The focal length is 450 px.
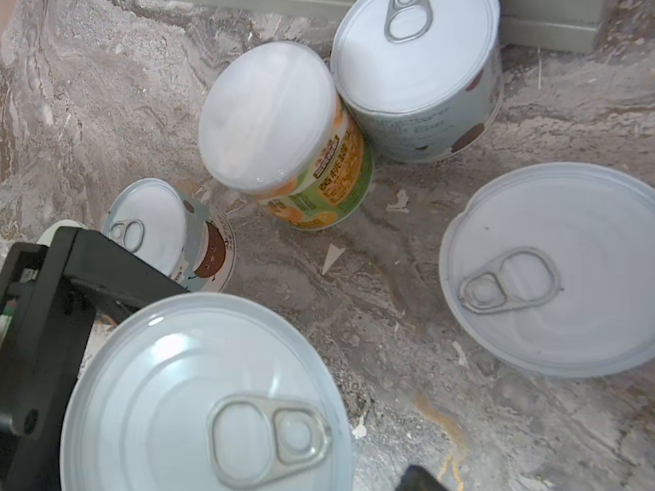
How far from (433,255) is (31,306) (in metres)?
0.208

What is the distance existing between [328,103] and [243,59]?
56 millimetres

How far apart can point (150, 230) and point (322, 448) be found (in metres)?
0.192

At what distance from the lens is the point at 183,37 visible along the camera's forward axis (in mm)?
379

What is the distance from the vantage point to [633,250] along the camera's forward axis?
0.192 meters

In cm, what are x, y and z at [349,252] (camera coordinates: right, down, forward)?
(1.0, 0.4, 28.7)

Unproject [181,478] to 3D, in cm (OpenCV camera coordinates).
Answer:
(-3.8, 5.7, 11.1)

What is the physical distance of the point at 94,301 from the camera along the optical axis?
15.2 centimetres

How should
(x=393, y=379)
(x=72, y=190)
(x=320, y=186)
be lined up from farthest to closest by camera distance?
(x=72, y=190) > (x=393, y=379) > (x=320, y=186)

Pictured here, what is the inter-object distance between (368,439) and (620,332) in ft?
0.416

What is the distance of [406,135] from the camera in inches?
9.88

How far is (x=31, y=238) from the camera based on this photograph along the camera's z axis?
0.398 metres

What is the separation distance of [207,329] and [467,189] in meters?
0.192

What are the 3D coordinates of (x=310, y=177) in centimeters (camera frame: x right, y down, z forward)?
(-1.1, -3.2, 22.9)

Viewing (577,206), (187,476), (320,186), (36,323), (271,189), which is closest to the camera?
(187,476)

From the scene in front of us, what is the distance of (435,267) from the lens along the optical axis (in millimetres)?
271

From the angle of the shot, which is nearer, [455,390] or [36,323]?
[36,323]

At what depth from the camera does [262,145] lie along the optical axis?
22.1 centimetres

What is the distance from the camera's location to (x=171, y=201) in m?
0.264

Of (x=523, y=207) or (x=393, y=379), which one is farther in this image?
(x=393, y=379)

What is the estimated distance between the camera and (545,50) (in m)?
0.278

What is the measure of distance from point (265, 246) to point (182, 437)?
0.651ft

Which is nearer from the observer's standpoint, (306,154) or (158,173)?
(306,154)
